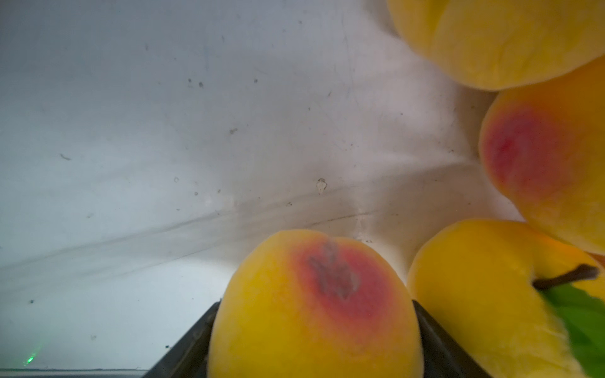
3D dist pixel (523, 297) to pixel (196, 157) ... 13.9 centimetres.
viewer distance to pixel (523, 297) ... 7.5 centimetres.
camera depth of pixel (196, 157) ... 9.8 centimetres.
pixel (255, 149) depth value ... 10.0 centimetres.
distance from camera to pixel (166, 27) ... 8.1 centimetres.
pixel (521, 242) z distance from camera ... 8.6 centimetres.
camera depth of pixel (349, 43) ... 8.8 centimetres.
